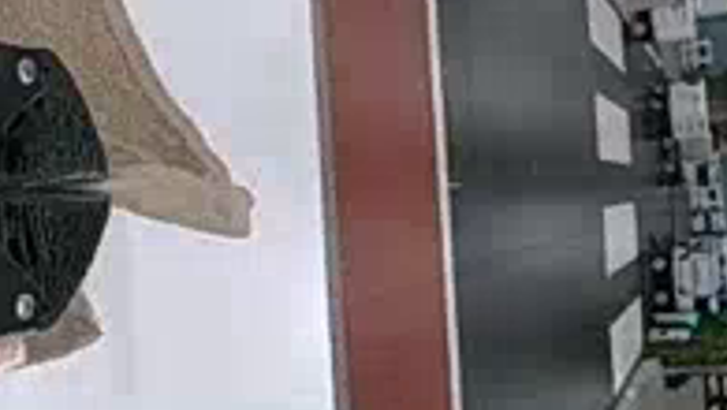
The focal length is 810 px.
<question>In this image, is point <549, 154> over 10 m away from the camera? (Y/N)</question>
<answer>N</answer>
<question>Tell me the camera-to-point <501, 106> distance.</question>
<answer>Roughly 4.04 m.</answer>
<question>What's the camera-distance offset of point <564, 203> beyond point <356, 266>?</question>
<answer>2.69 m farther.</answer>
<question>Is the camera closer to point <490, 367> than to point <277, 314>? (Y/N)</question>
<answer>N</answer>
